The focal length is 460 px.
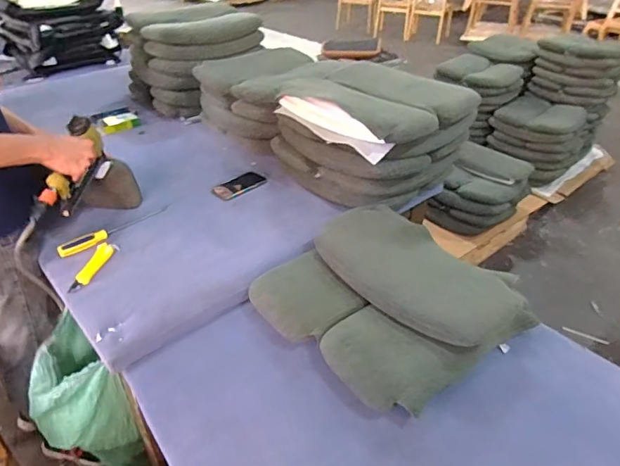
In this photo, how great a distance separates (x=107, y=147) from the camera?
1526mm

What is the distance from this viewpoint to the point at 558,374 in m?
0.897

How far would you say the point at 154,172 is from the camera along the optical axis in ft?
4.763

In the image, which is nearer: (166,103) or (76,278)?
(76,278)

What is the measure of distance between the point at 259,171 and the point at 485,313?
901 millimetres

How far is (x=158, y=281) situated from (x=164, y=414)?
0.319 m

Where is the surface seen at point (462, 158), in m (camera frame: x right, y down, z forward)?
(0.824, -0.400, 2.463)

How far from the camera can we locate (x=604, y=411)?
82.9 centimetres

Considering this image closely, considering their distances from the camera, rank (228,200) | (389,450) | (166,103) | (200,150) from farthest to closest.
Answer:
(166,103)
(200,150)
(228,200)
(389,450)

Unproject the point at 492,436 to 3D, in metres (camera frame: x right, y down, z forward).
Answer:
(0.319, 0.354, 0.798)

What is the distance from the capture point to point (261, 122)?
4.799ft

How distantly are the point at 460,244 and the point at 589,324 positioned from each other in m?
0.672

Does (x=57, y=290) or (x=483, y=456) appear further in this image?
(x=57, y=290)

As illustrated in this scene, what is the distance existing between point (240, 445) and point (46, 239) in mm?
717

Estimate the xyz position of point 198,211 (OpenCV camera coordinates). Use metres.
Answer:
(-0.306, -0.059, 1.255)

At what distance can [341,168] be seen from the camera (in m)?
1.227

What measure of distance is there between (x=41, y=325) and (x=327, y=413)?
2.673 ft

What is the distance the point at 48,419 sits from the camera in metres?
1.098

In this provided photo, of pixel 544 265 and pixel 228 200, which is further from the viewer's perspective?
pixel 544 265

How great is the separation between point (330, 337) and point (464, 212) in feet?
5.595

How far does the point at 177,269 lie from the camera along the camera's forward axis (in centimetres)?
106.4

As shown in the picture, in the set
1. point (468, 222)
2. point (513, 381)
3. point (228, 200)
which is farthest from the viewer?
point (468, 222)

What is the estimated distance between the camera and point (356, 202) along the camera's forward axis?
1279 millimetres
